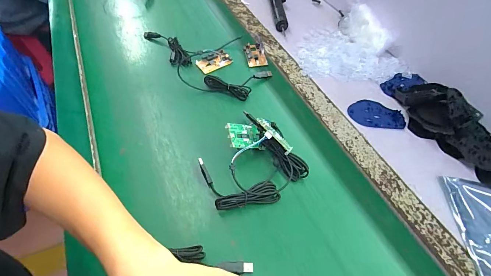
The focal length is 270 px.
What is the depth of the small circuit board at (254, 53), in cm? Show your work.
Edges: (249, 42), (256, 67)
Real span ~ 6.0 cm
Apparent span = sqrt((256 - 249)**2 + (67 - 42)**2) = 26 px
Depth = focal length * real span / apparent span = 270 * 6.0 / 26 = 62.3 cm
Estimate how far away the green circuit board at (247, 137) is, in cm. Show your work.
Edges: (226, 123), (264, 149)
Real span ~ 7.8 cm
Apparent span = sqrt((264 - 226)**2 + (149 - 123)**2) = 46 px
Depth = focal length * real span / apparent span = 270 * 7.8 / 46 = 45.8 cm
